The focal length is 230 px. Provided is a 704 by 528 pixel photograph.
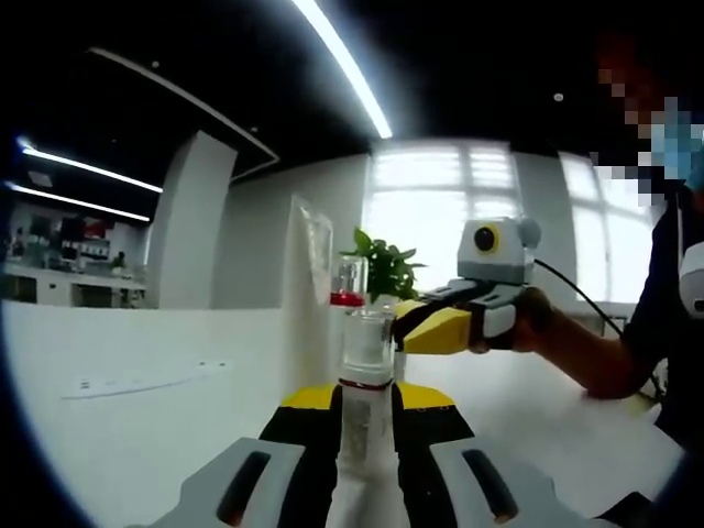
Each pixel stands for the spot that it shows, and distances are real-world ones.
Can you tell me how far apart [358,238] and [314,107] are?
2067 millimetres

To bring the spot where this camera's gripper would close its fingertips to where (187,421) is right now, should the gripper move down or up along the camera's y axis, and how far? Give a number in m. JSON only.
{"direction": "down", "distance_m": 0.082}

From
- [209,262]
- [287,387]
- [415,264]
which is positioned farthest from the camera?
[209,262]

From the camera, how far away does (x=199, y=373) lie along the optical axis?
24.5 cm

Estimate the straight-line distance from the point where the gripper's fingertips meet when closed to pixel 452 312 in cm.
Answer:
6.8

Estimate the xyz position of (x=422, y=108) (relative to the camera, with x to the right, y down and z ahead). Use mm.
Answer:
(666, -1882, 2037)

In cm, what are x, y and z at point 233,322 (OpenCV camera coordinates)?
(-40.7, 14.3, 64.6)

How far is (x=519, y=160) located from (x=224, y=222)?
14.354 ft

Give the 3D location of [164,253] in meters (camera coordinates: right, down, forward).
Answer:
(-2.010, -0.243, 1.718)

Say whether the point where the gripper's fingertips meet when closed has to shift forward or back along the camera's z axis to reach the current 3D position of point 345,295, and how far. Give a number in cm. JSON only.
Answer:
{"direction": "forward", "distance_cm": 9.9}

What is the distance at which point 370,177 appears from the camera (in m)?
2.626

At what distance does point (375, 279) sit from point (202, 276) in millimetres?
2300

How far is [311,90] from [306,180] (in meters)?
1.293

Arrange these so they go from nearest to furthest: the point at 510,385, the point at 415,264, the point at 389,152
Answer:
1. the point at 510,385
2. the point at 415,264
3. the point at 389,152

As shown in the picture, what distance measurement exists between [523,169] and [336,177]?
2.265 meters

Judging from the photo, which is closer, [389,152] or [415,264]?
[415,264]

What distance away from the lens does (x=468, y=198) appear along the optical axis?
2.219m

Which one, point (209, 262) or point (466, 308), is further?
point (209, 262)

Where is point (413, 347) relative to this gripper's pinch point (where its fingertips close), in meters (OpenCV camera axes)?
(0.030, -0.012, 0.000)

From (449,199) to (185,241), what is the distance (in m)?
2.877

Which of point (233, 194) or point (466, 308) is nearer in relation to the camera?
point (466, 308)

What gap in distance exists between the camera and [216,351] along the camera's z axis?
353 mm

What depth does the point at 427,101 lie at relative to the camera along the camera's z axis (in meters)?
1.926

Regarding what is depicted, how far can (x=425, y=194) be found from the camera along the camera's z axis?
2.381 m

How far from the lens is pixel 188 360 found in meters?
0.277

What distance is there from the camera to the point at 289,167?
3.015m

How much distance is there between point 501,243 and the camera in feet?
0.620
